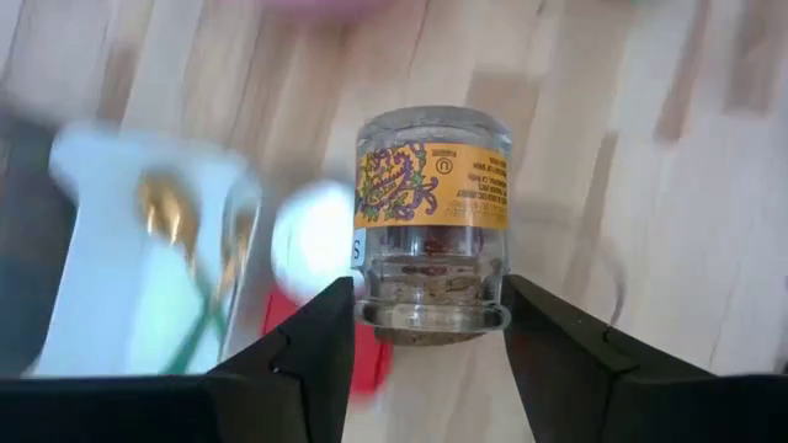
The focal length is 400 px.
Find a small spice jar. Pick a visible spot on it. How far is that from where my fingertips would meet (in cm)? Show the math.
Where the fingertips would meet: at (433, 294), depth: about 11.0 cm
Small spice jar: at (431, 219), depth: about 8.6 cm
Ahead = object depth - fingertip depth = 8.6 - 11.0 = -2.4 cm
Right of the fingertips: about -0.3 cm
Down from the fingertips: about -2.0 cm
Straight-line distance = sqrt(ahead^2 + right^2 + down^2) = sqrt((-2.4)^2 + (-0.3)^2 + (-2.0)^2) = 3.1 cm
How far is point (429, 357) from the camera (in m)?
0.261
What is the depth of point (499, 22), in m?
0.267
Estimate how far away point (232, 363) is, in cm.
6.2
